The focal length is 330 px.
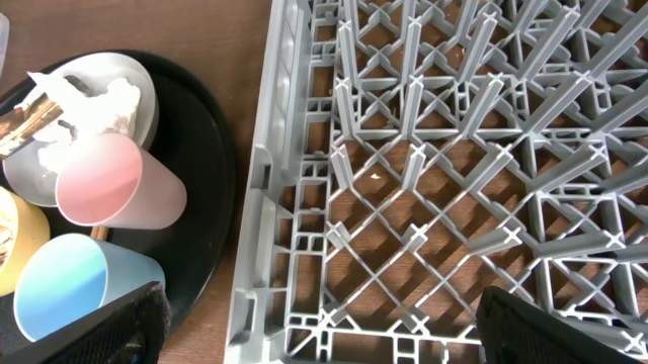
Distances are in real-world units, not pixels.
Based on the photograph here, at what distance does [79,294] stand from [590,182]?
17.58 inches

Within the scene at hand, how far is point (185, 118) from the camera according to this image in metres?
0.366

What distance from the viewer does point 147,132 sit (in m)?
0.340

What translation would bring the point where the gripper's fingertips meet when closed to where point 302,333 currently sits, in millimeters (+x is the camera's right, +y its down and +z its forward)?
(-15, 91, 177)

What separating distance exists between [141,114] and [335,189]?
24.1 centimetres

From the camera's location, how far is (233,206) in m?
0.316

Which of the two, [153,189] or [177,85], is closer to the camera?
[153,189]

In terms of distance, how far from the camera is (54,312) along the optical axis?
261 millimetres

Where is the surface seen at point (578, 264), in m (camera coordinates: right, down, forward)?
(0.206, 0.066, 0.260)

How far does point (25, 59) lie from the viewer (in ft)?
1.460

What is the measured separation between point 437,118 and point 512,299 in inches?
10.12

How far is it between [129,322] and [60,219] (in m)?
0.367

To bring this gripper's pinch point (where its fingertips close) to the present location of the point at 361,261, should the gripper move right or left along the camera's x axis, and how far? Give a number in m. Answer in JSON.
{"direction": "right", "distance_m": 0.034}

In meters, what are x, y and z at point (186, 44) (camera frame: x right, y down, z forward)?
(-0.167, -0.170, 0.406)

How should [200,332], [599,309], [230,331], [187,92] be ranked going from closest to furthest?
[230,331] → [599,309] → [200,332] → [187,92]

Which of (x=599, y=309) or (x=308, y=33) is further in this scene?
(x=308, y=33)

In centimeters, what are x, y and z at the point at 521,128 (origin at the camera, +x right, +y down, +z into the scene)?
(17.8, -4.6, 28.9)

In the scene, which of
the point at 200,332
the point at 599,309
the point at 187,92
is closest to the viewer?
the point at 599,309

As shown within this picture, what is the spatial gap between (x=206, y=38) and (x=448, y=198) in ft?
1.111

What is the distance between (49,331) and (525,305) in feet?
1.056

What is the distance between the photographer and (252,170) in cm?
22.3

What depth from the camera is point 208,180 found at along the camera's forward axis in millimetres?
339

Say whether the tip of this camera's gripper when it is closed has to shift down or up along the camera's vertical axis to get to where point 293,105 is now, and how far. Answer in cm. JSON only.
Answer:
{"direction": "up", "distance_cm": 10.0}

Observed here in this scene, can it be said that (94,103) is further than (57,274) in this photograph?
Yes

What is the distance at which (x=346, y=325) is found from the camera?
0.275 m

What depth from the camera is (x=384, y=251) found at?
293mm

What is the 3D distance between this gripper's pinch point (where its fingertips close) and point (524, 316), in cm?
5.1
